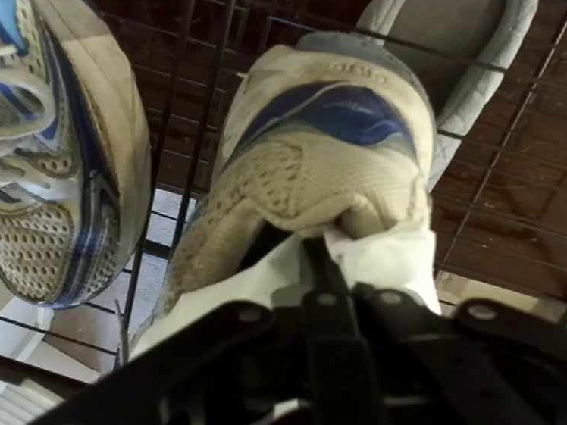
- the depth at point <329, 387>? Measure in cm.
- 9.2 centimeters from the camera.
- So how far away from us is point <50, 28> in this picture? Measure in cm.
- 19.4 centimeters or so.
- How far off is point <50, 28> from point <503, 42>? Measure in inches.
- Roughly 10.4 inches in a straight line.
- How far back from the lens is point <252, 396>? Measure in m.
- Roughly 0.123 meters from the viewpoint.
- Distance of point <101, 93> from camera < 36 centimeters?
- Yes
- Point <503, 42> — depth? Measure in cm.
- 34.4 centimeters from the camera.
